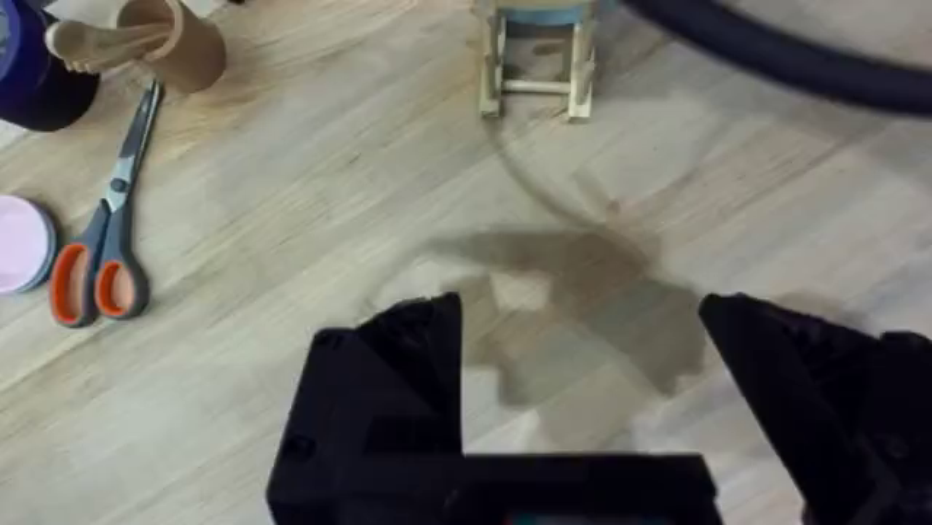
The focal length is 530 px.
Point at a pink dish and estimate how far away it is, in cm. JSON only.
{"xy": [22, 242], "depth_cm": 43.5}
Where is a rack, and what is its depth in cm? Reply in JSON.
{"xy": [580, 88], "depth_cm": 39.3}
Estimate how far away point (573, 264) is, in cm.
40.3
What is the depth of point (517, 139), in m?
0.413
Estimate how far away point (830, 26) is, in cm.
39.7
